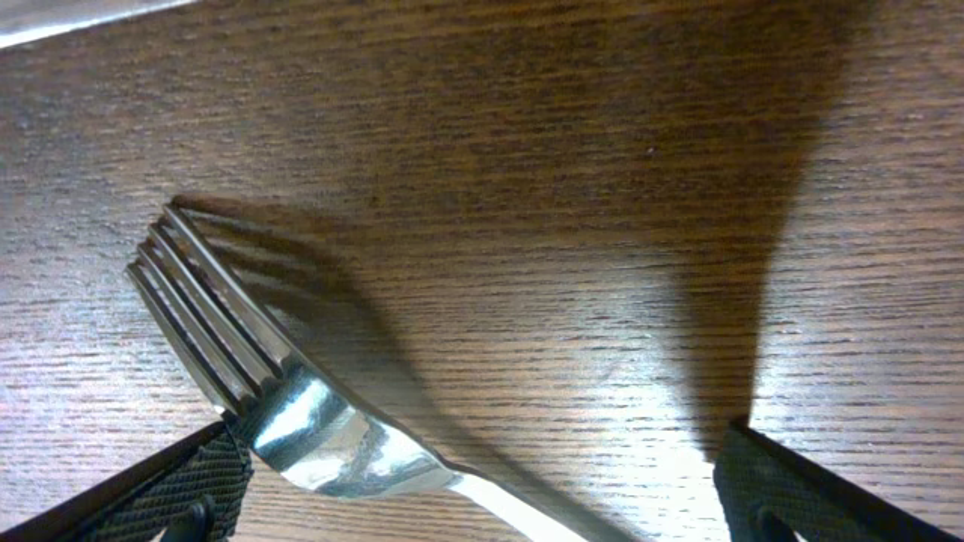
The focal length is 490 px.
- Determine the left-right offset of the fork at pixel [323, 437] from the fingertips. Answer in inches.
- 1.0 in left
